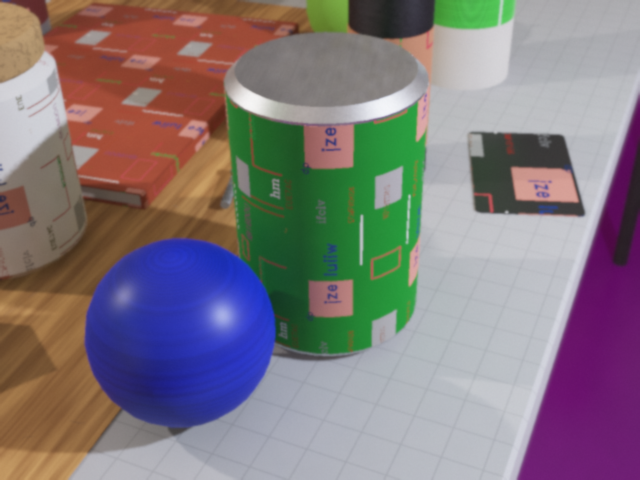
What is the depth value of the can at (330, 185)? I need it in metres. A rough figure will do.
0.30 m
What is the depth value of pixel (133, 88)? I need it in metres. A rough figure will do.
0.53 m
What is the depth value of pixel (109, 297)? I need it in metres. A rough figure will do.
0.29 m
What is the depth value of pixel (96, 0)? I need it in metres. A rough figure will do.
0.70 m
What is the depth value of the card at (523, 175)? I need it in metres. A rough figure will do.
0.46 m
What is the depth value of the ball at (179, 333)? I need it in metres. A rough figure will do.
0.28 m
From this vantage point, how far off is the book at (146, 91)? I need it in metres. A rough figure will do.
0.53 m
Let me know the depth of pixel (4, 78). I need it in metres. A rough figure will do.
0.34 m
